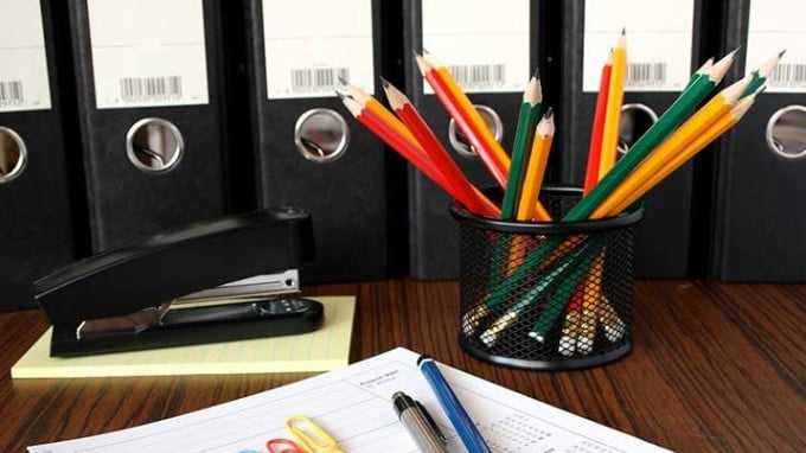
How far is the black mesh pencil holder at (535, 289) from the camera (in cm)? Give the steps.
Opposite edges: (450, 213), (643, 213)
Real span across the line of sight: about 11.5 cm
Span in the image = 643 - 450 = 193 px
Focal length: about 910 px
Depth = focal length * real span / span in the image = 910 * 11.5 / 193 = 54.2 cm
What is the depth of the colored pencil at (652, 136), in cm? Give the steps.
Opposite edges: (733, 50), (577, 221)
Real span across the line of sight: about 13.2 cm
Span in the image = sqrt((733 - 577)^2 + (221 - 50)^2) = 231 px
Depth = focal length * real span / span in the image = 910 * 13.2 / 231 = 52.0 cm
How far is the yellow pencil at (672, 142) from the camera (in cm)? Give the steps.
Opposite edges: (595, 218), (751, 75)
Real span across the line of sight: about 12.1 cm
Span in the image = sqrt((751 - 595)^2 + (218 - 75)^2) = 212 px
Depth = focal length * real span / span in the image = 910 * 12.1 / 212 = 51.9 cm
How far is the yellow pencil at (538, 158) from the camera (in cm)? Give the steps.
Opposite edges: (549, 108), (542, 221)
Real span across the line of sight: about 6.6 cm
Span in the image = sqrt((549 - 542)^2 + (221 - 108)^2) = 113 px
Depth = focal length * real span / span in the image = 910 * 6.6 / 113 = 53.2 cm
